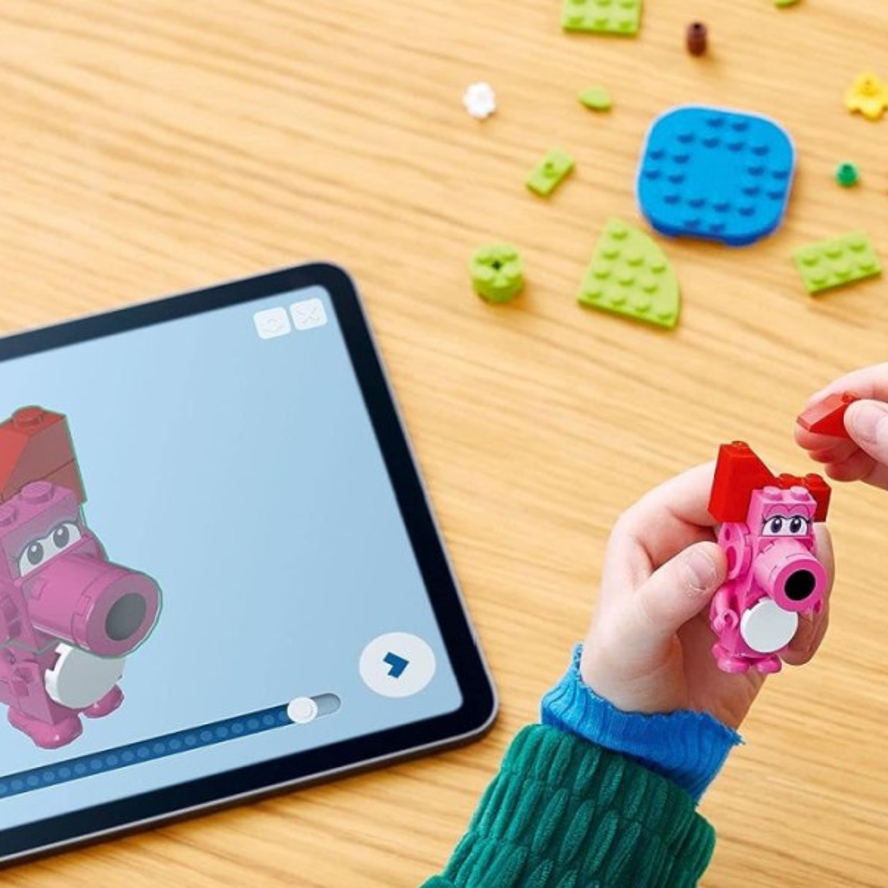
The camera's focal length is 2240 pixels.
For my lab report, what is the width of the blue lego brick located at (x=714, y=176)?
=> ~49 millimetres
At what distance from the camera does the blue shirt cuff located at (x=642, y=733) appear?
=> ~624 millimetres
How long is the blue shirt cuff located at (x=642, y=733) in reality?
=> ~54 millimetres
